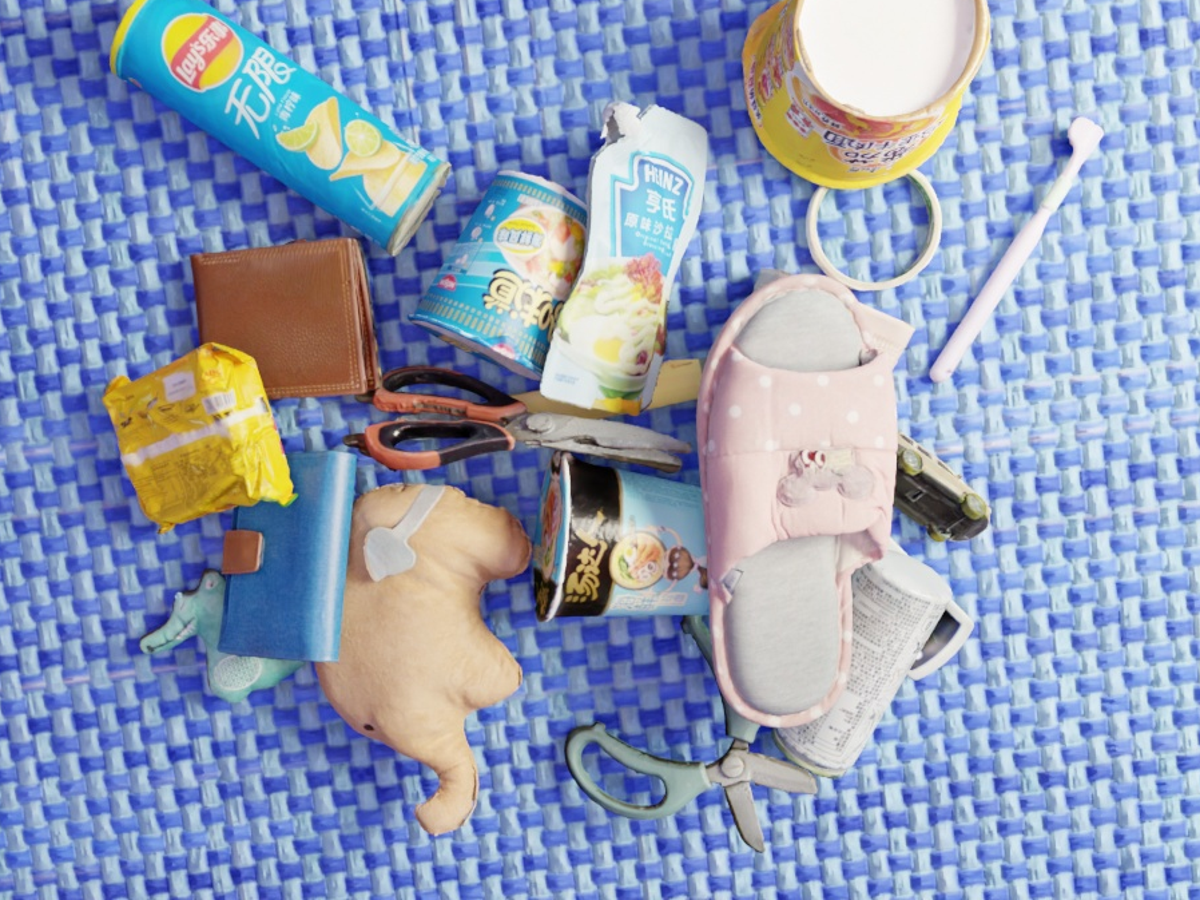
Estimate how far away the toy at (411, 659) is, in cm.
80.0
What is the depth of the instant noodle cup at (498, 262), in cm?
77.3
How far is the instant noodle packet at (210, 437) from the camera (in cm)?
78.2
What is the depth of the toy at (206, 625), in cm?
82.8
